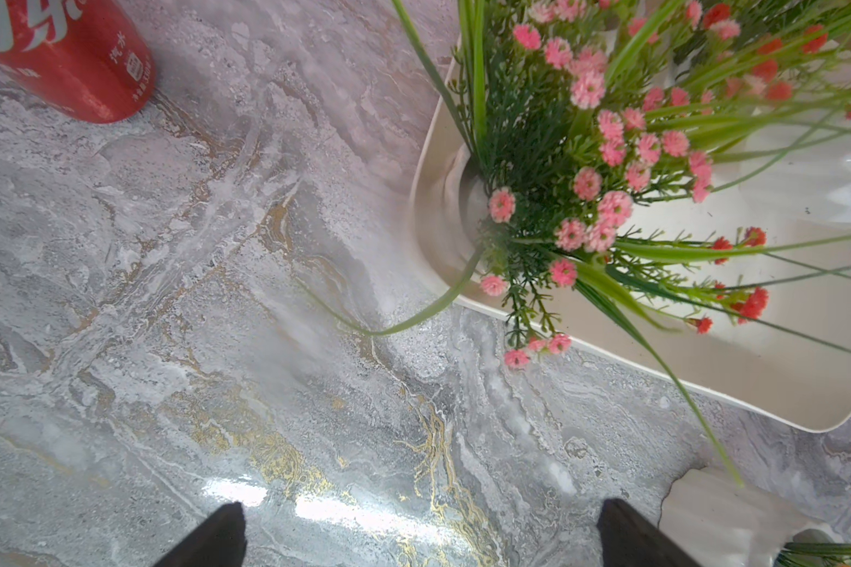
### If this image were rotated 180 degrees, which side of the gripper would the red can @ column 63, row 38 be on, left or right?
right

### Suppose the red can @ column 63, row 38 and a cup placed at the exact middle of the image trade positions. Which way does the cup travel, left or right?
left

### Of the two sideways gaps around the pink plant @ column 586, row 181, is the gap to the left border the smaller one?
no

### Camera's-eye view: which sideways move, left or right, would carry the gripper clear of the pink plant @ column 586, row 181?
left

